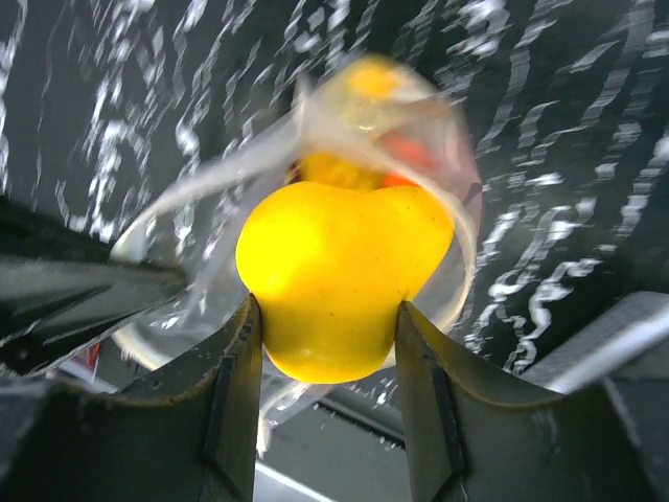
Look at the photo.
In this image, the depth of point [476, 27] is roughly thirty-four centimetres.
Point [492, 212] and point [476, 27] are sixteen centimetres apart.
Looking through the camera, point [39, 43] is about forty-one centimetres away.
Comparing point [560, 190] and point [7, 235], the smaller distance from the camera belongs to point [7, 235].
